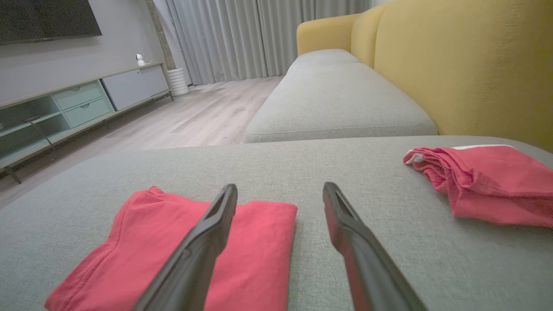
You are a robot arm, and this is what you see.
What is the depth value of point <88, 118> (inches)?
72.0 inches.
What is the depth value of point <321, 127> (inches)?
23.0 inches.
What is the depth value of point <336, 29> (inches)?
90.9 inches.
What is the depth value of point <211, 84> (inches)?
145.4 inches.
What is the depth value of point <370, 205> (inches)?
9.8 inches.
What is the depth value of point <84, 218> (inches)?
12.2 inches.
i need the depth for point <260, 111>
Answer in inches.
29.3 inches.
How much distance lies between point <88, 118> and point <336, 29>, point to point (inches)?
102.9 inches.
